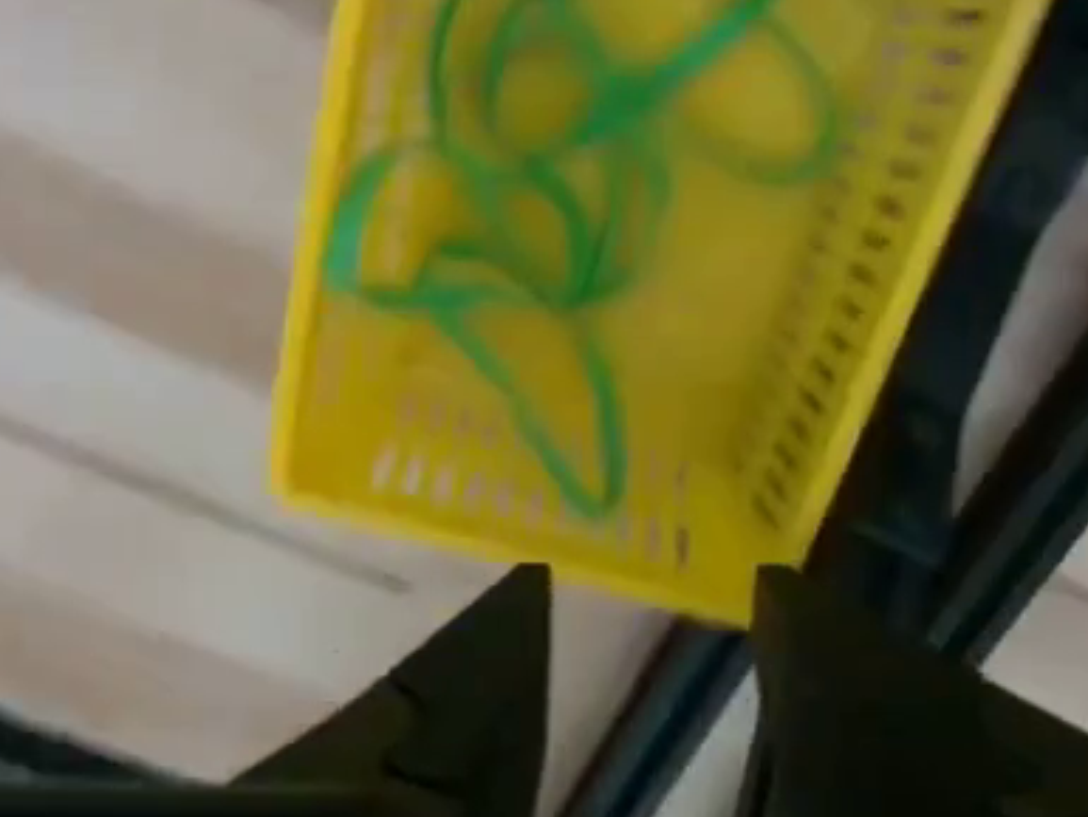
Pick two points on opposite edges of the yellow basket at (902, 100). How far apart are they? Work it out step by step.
Actual span ≈ 11.6 cm
Edges: (308, 185), (925, 281)
Span in pixels = sqrt((925 - 308)^2 + (281 - 185)^2) = 624 px
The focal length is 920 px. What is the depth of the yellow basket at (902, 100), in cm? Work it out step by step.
Distance from the camera = focal length * actual span / span in pixels = 920 * 11.6 / 624 = 17.1 cm
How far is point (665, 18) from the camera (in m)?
0.206
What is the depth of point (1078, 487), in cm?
23.1
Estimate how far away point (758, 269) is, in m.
0.227
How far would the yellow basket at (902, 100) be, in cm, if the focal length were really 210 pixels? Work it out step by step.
Distance from the camera = focal length * actual span / span in pixels = 210 * 11.6 / 624 = 3.9 cm
